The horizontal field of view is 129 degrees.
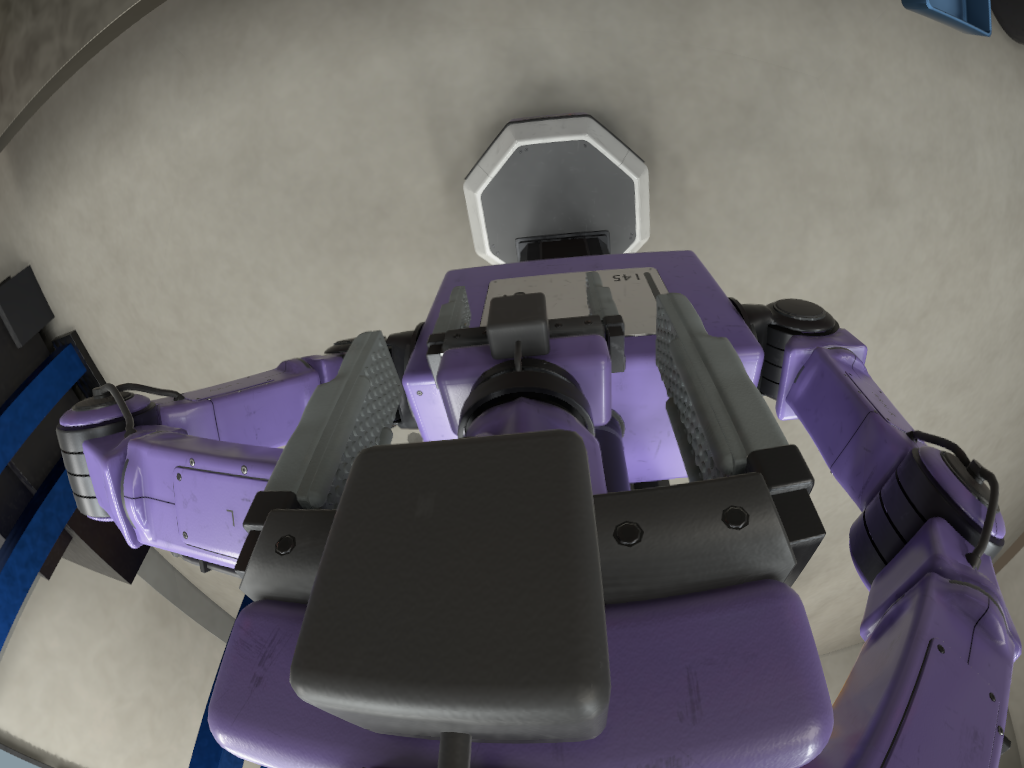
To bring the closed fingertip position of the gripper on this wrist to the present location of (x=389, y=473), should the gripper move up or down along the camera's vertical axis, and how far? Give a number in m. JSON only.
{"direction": "down", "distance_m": 0.025}

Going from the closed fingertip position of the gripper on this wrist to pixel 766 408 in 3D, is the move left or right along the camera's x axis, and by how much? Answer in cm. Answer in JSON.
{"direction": "right", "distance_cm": 5.6}

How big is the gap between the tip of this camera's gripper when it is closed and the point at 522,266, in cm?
42.1

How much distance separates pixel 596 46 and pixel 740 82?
0.447 m

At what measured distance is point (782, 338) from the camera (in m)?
0.403

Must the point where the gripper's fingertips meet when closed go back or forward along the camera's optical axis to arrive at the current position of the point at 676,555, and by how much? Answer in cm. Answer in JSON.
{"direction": "back", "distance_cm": 9.6}

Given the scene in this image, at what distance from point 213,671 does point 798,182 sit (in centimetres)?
651.7

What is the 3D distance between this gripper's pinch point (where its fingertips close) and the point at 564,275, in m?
0.381

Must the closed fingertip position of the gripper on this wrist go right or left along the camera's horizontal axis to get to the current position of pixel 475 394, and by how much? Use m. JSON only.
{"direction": "left", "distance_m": 0.021}

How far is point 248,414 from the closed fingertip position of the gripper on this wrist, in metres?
0.304

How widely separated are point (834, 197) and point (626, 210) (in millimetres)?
848

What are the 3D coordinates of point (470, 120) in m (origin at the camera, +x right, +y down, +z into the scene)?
(-0.122, -0.775, 1.175)

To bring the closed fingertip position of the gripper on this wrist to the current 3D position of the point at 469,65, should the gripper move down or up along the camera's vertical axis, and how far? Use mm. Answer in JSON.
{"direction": "up", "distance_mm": 895}

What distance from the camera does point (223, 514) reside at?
180 mm

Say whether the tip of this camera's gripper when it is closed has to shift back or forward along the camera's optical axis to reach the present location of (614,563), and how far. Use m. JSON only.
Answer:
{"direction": "back", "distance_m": 0.095}

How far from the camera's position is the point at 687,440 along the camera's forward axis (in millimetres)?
121

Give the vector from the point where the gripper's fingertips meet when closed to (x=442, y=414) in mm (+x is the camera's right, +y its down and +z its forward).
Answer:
(-68, 43, 264)

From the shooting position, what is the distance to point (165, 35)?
0.903 metres

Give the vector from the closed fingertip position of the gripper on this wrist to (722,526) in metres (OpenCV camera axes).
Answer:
(0.030, 0.036, -0.094)

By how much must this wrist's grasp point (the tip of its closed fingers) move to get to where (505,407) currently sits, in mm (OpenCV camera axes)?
(-6, 24, 44)
